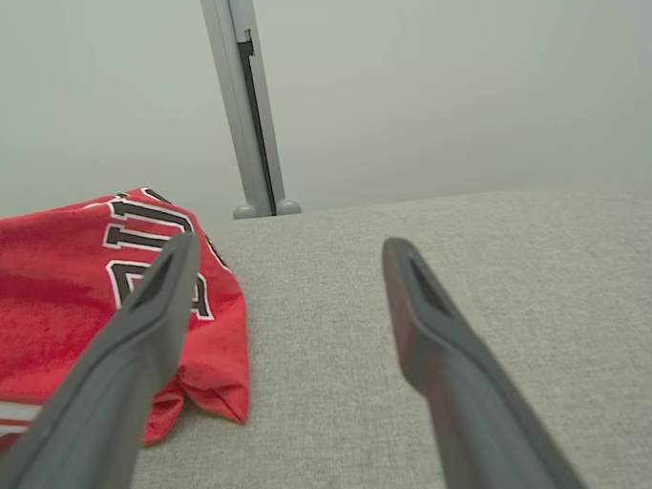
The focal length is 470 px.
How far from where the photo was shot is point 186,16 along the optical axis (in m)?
0.609

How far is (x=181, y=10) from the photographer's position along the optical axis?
1.985ft

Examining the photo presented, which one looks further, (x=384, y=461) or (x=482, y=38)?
(x=482, y=38)

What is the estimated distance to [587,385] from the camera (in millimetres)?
235

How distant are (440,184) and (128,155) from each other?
0.486 metres

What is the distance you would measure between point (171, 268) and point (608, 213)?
1.251ft

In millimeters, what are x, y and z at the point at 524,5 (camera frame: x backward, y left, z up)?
(-597, -255, 308)

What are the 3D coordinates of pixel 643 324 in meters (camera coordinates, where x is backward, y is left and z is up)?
(-0.267, -0.175, -0.044)

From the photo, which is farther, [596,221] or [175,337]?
[596,221]

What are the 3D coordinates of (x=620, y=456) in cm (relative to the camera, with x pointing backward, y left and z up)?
(-20.5, -12.4, -8.9)

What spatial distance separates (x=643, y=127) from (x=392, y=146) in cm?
35.1

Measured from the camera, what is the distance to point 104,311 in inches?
8.77

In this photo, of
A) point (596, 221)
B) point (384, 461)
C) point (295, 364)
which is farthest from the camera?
point (596, 221)

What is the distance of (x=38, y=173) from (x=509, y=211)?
0.703 m

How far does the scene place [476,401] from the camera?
72mm

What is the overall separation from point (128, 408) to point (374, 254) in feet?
0.965

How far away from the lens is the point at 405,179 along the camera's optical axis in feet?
2.369

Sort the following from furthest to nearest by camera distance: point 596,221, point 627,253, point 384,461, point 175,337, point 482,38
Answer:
point 482,38 → point 596,221 → point 627,253 → point 384,461 → point 175,337

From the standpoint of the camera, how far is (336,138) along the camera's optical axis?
692mm

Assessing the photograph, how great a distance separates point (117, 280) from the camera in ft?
0.734

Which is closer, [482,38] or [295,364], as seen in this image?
[295,364]

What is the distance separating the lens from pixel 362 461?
211 mm

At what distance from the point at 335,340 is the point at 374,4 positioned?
0.495m
